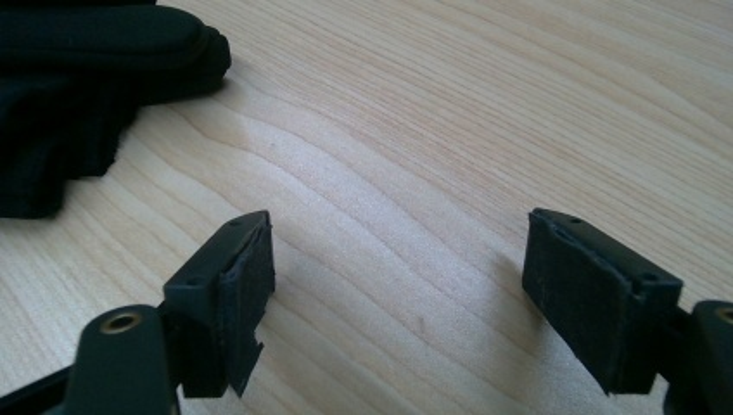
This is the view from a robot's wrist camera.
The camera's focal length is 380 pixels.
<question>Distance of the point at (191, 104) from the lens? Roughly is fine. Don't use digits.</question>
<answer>Fourteen centimetres.</answer>
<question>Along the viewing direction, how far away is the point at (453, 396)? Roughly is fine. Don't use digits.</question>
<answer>Nine centimetres.</answer>
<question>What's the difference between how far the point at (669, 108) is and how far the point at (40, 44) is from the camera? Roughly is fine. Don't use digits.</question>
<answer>Three centimetres.</answer>
